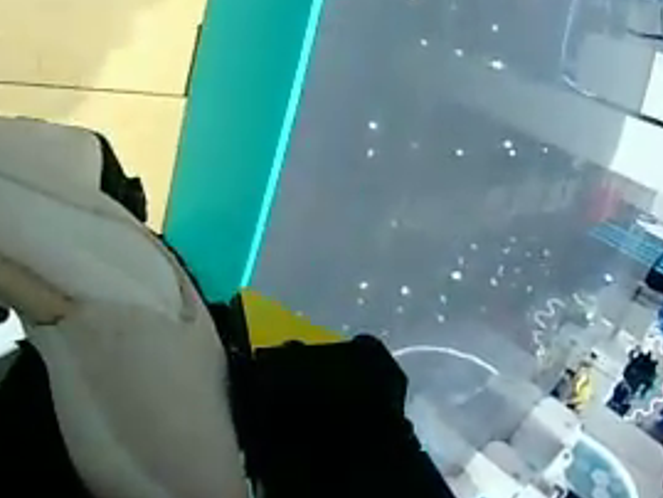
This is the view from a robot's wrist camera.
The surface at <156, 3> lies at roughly 37.1 cm from the camera.
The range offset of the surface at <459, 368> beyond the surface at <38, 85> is 98.5 cm.
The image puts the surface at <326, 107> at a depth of 56.4 cm.
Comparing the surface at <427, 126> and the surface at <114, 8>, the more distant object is the surface at <427, 126>.
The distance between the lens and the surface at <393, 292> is 86.7 cm.
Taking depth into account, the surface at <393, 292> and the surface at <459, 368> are 57.7 cm apart.
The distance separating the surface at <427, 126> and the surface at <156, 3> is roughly 43.5 cm.
